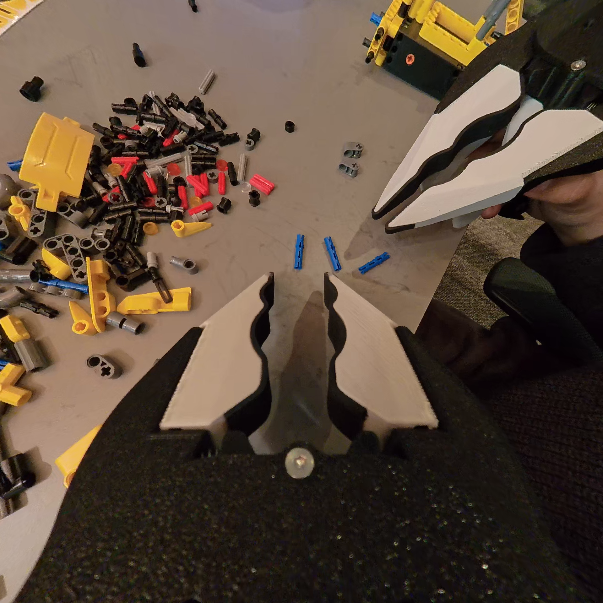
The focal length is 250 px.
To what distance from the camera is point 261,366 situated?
0.08 metres

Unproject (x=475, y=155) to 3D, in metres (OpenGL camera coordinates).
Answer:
(0.121, 0.101, -0.175)

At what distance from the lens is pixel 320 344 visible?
0.15 metres

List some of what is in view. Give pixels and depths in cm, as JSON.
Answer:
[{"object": "yellow panel", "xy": [55, 156], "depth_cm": 14.2}, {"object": "chair", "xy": [522, 293], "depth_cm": 30.2}]

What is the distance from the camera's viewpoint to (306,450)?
57mm

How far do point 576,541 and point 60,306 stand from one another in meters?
0.28

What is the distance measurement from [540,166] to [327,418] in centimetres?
16.6

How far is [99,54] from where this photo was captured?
191 millimetres

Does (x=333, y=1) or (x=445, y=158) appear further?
(x=333, y=1)

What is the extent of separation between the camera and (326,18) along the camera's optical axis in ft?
0.82

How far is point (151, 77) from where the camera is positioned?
0.634ft

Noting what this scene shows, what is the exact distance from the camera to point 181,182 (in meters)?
0.17

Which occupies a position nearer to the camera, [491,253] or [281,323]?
[281,323]

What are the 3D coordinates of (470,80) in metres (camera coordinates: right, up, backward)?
(0.096, 0.125, -0.143)

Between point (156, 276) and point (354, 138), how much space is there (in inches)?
7.34

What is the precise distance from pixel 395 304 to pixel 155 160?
7.49 inches

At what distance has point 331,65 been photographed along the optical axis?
0.757ft

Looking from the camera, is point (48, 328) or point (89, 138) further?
point (89, 138)
